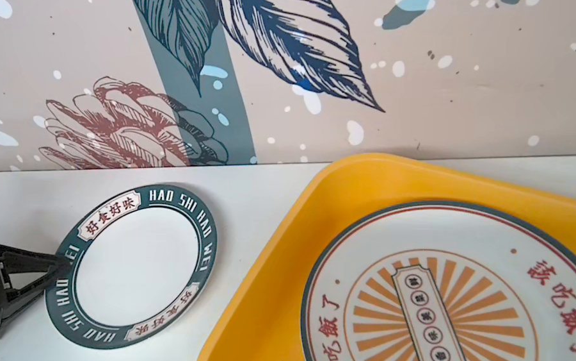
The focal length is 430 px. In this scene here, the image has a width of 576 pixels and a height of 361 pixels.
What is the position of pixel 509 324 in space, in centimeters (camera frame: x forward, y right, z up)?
(28.9, 13.4, -8.4)

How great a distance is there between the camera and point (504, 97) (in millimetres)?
429

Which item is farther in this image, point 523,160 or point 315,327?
point 523,160

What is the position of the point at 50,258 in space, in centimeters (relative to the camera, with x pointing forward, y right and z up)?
(40.8, -24.3, -7.4)

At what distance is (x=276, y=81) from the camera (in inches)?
17.51

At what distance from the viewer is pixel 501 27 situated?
38.7 centimetres

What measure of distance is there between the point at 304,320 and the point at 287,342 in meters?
0.060

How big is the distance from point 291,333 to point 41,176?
1.326 feet

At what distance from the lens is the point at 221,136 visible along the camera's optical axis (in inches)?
19.56

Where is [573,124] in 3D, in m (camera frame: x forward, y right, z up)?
(0.438, 0.255, 0.047)

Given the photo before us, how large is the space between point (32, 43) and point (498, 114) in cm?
48.2

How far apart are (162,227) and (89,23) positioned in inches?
8.29

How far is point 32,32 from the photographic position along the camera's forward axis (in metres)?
0.434

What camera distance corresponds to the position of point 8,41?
1.457ft

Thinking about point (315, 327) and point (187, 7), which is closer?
point (315, 327)

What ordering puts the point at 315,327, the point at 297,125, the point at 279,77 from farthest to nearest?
1. the point at 297,125
2. the point at 279,77
3. the point at 315,327

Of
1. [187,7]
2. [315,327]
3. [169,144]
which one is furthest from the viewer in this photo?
[169,144]

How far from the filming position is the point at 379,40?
40.6 centimetres

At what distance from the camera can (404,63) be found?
1.373 ft

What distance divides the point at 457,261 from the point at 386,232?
50 millimetres

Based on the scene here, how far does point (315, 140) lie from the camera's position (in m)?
0.482

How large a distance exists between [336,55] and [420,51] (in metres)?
0.072

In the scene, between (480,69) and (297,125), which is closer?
(480,69)
